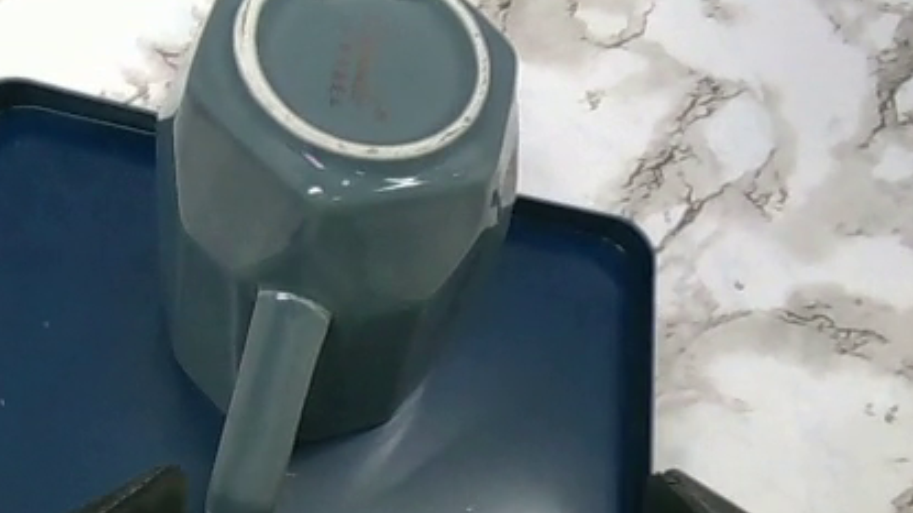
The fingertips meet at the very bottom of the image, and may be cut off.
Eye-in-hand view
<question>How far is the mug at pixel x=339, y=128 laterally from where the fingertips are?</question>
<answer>I'd say 0.5 inches to the left.</answer>
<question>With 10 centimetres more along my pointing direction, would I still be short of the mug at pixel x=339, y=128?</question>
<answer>No.</answer>
